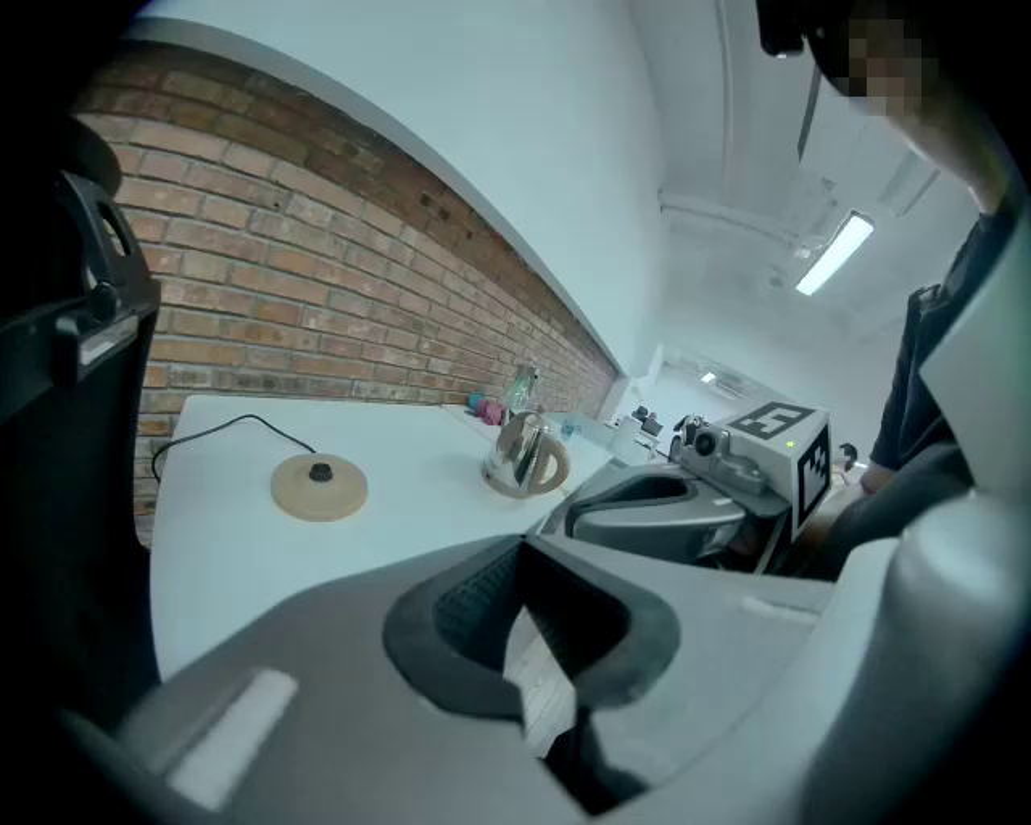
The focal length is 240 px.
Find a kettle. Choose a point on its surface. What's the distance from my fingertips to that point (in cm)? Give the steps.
Where the fingertips would meet: at (537, 523), depth ~ 11.0 cm
Kettle: at (517, 463), depth ~ 54.4 cm
Forward = object depth - fingertip depth = 54.4 - 11.0 = 43.4 cm
Right of the fingertips ~ -1.5 cm
Down from the fingertips ~ 6.4 cm
Distance = sqrt(forward**2 + right**2 + down**2) = sqrt(43.4**2 + (-1.5)**2 + 6.4**2) = 43.9 cm
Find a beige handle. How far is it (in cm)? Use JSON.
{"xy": [550, 448], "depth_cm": 53.6}
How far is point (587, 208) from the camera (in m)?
0.90
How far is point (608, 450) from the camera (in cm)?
150.3
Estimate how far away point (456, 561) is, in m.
0.08
